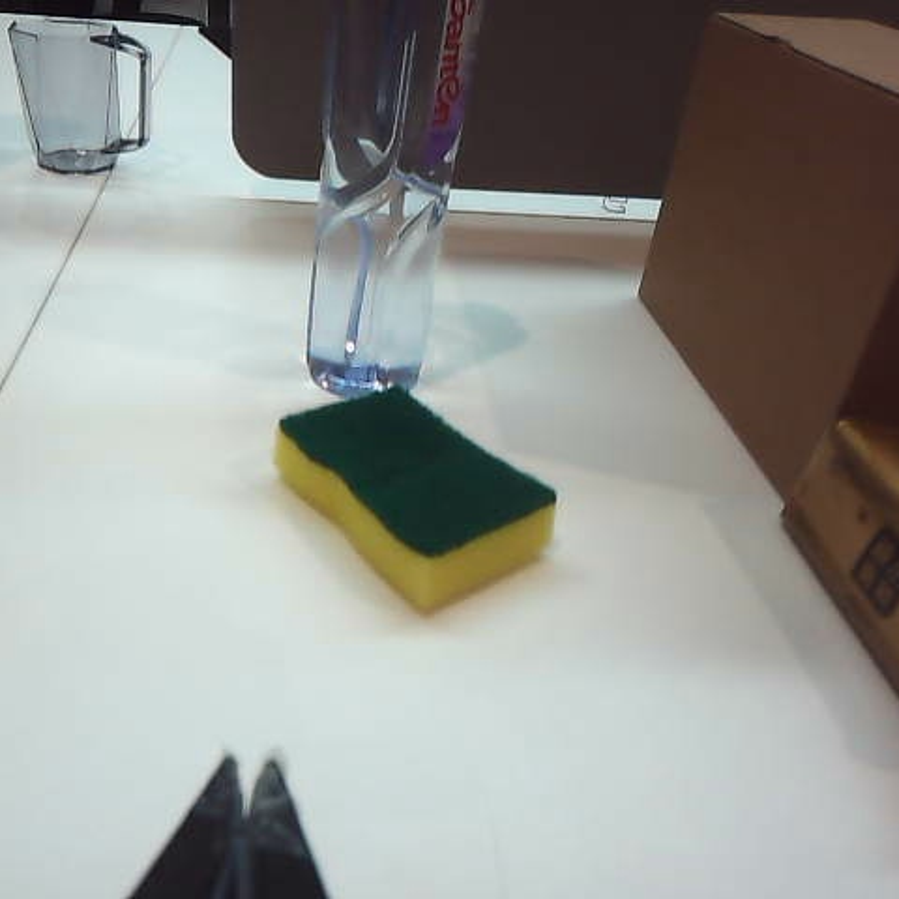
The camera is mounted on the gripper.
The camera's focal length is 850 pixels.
Judging from the image, the sponge at (x=441, y=515) is about 0.11 m long.
From the lens, the cardboard box at (x=849, y=510) is about 0.33 m away.
